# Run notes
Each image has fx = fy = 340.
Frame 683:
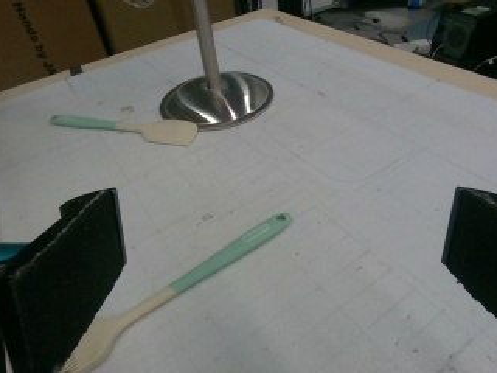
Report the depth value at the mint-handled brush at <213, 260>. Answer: The camera sees the mint-handled brush at <213, 260> at a depth of 24.9 cm.
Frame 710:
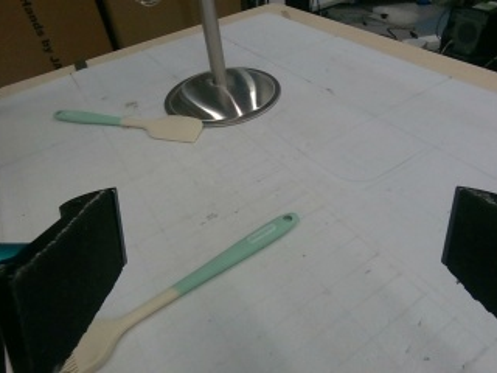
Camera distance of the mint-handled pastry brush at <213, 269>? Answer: The mint-handled pastry brush at <213, 269> lies at roughly 23.8 cm from the camera.
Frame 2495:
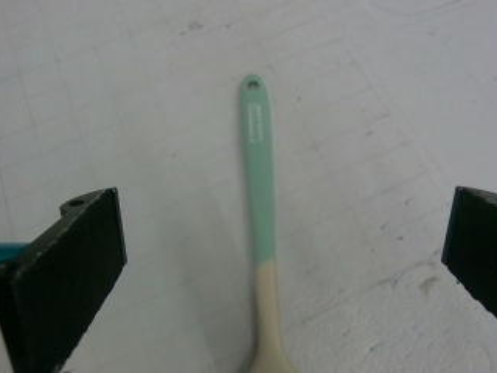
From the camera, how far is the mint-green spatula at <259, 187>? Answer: The mint-green spatula at <259, 187> is at a depth of 18.0 cm.
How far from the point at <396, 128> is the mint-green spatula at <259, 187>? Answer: The 3D distance between the mint-green spatula at <259, 187> and the point at <396, 128> comes to 8.5 cm.
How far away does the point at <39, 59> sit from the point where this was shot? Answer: The range from the camera to the point at <39, 59> is 20.8 cm.
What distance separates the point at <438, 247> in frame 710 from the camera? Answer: From the lens, the point at <438, 247> in frame 710 is about 23.5 cm away.
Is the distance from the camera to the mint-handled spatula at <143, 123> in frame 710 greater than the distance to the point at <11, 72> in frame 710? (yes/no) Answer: no
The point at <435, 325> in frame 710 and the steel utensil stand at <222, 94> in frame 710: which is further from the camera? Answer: Of the point at <435, 325> in frame 710 and the steel utensil stand at <222, 94> in frame 710, the one with the larger depth is the steel utensil stand at <222, 94> in frame 710.
